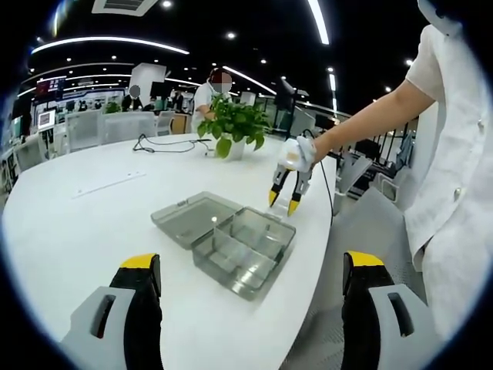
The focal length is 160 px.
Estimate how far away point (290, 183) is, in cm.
64.4
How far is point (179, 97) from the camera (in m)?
4.066
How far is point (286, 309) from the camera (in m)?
0.178
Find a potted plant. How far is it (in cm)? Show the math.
Position in the image: (239, 125)
Opposite edges: (214, 118), (262, 145)
Span in pixels = √((262 - 214)² + (145 - 118)²) = 55 px
Real span ≈ 25.4 cm
Depth = focal length × real span / span in pixels = 160 × 25.4 / 55 = 73.9 cm
